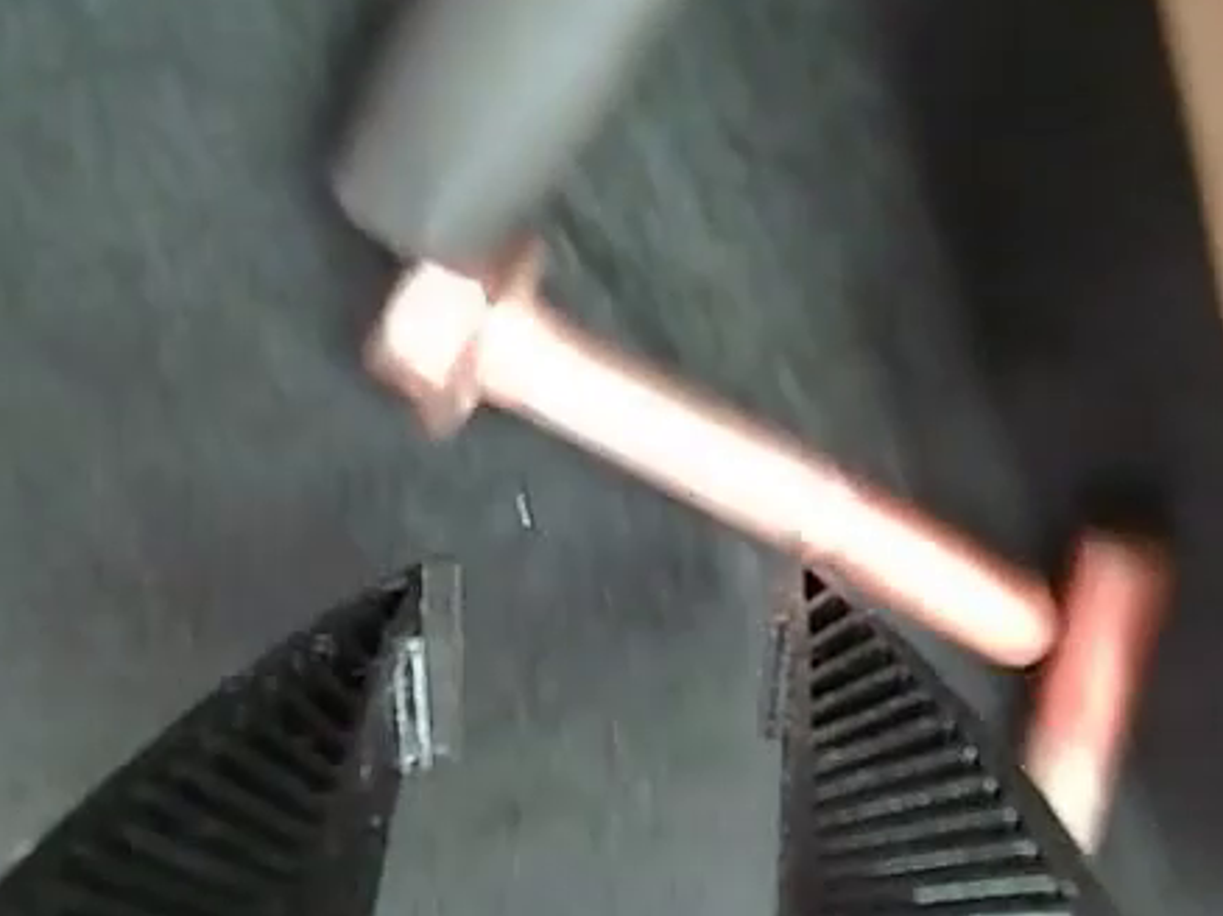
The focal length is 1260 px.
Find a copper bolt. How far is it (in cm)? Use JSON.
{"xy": [456, 342], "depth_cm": 11.3}
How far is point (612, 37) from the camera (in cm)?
9.1
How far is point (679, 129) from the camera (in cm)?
10.7
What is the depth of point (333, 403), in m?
0.128
